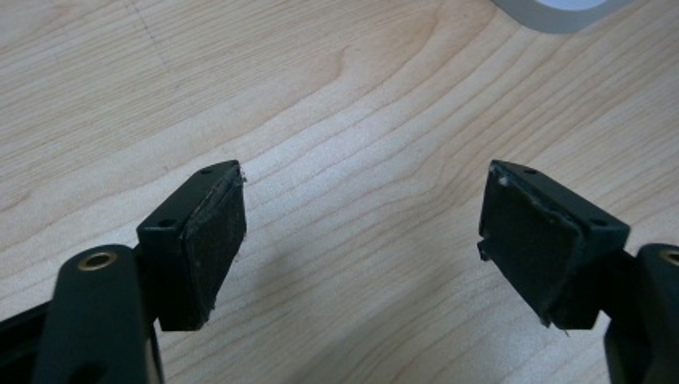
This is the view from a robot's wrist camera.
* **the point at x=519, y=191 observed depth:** 8.1 cm
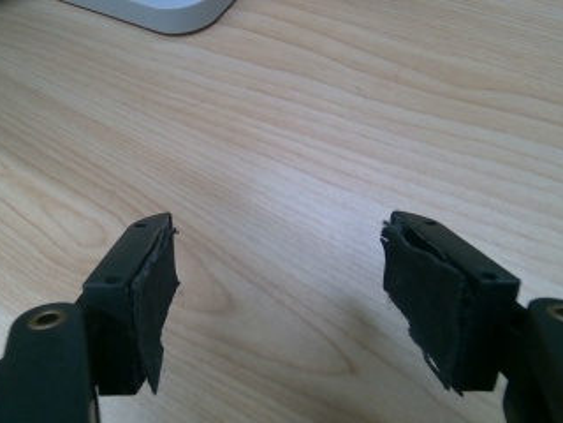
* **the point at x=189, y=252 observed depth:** 12.6 cm
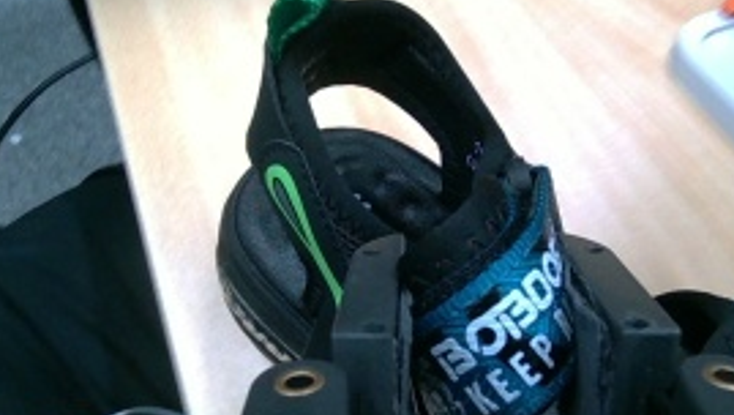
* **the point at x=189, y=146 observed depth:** 22.6 cm
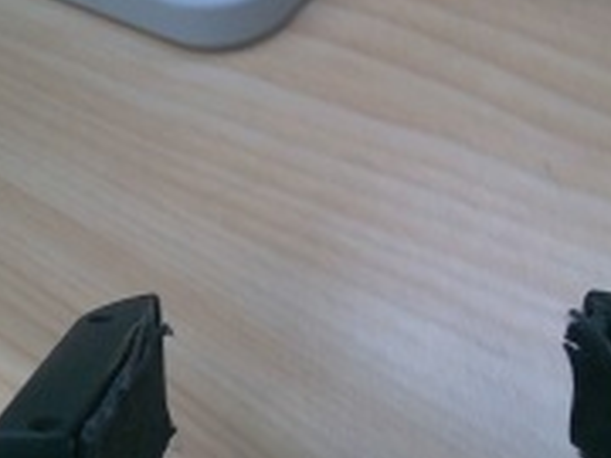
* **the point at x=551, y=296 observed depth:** 14.7 cm
